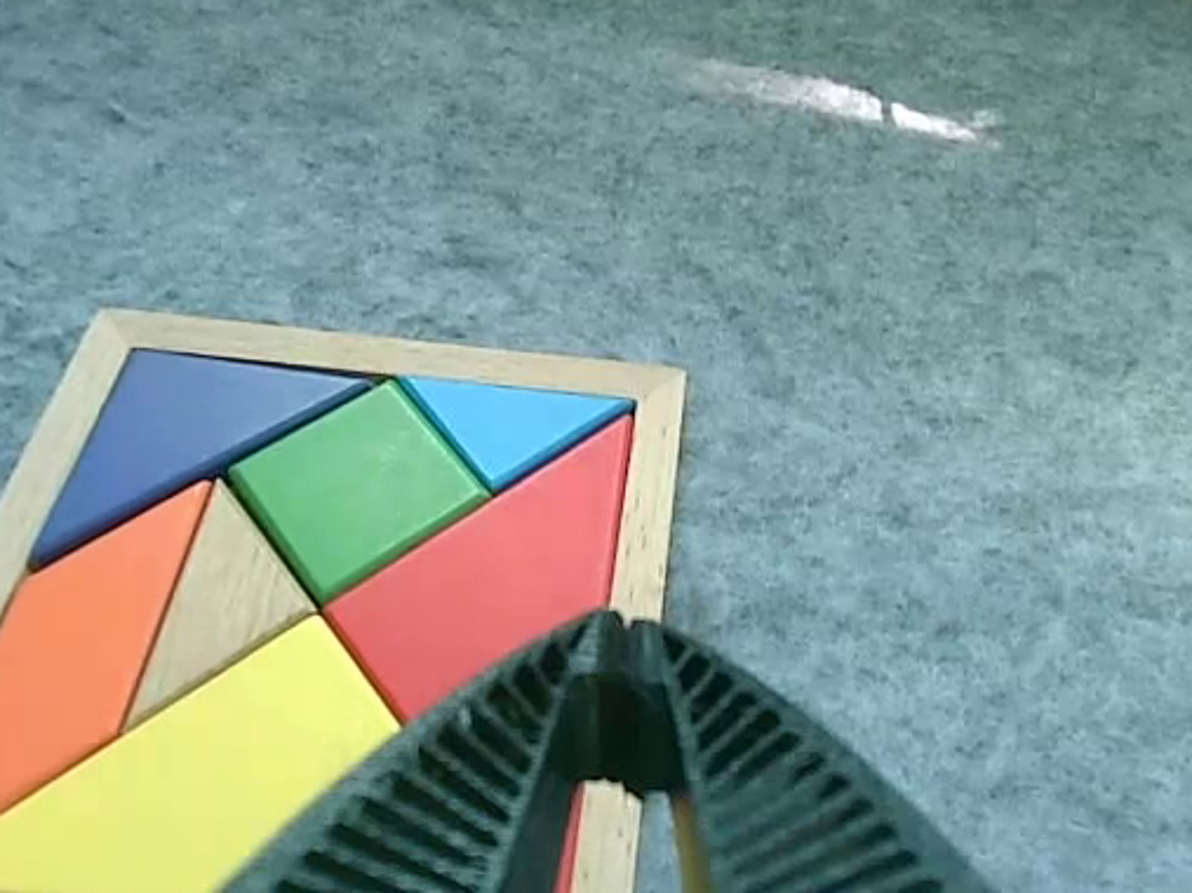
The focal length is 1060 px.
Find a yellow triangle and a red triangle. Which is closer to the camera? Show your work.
Yellow triangle: at (158, 816), depth ≈ 16.0 cm
Red triangle: at (518, 569), depth ≈ 18.8 cm
Compare the depths: 16.0 < 18.8
Closer to the camera: yellow triangle
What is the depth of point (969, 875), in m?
0.08
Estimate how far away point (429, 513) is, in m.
0.19
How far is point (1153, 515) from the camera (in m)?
0.21
